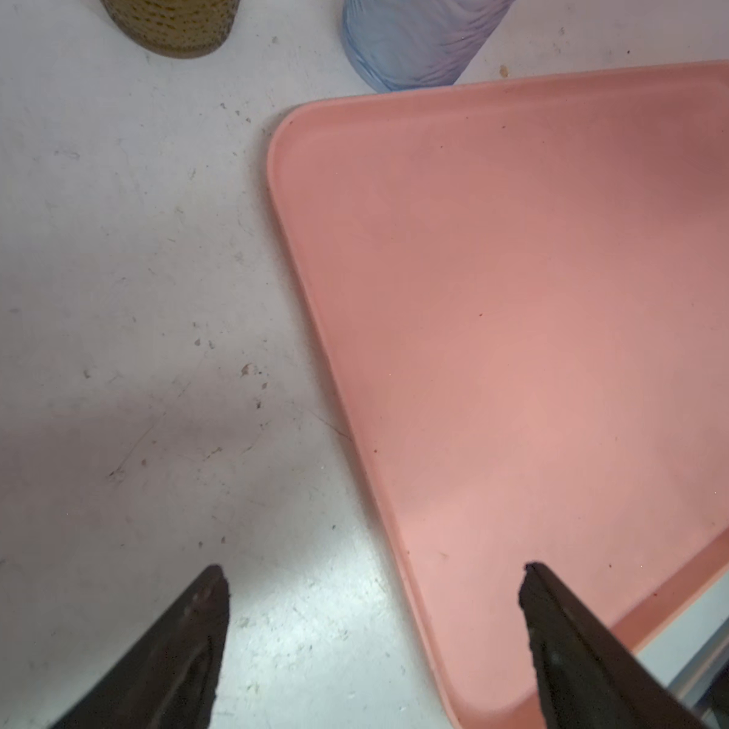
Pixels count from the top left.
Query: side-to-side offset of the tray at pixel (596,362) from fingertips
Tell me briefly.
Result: Maybe 12.1 cm to the right.
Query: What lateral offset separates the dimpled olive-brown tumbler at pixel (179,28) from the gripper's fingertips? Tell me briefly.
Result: Estimate: 7.5 cm to the left.
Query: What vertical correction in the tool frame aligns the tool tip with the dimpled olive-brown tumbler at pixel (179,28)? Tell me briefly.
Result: Approximately 12.3 cm up.
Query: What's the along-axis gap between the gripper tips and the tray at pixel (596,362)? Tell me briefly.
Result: Looks like 13.5 cm.
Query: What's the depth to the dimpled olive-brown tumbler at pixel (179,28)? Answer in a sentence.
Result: That's 15.7 cm.
